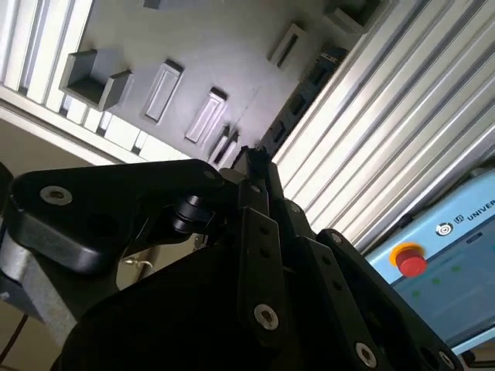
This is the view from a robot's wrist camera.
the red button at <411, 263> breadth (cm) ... 2.6
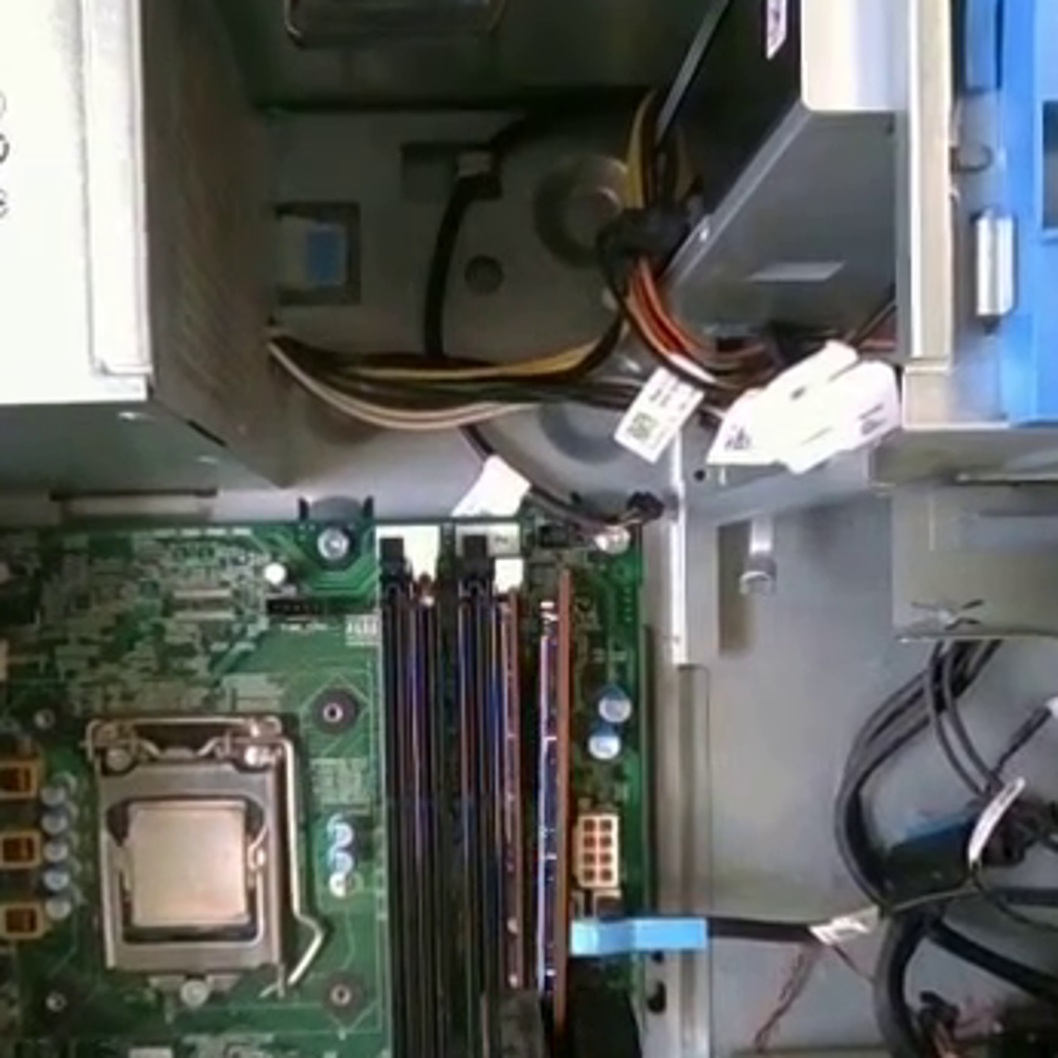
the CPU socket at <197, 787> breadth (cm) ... 4.9
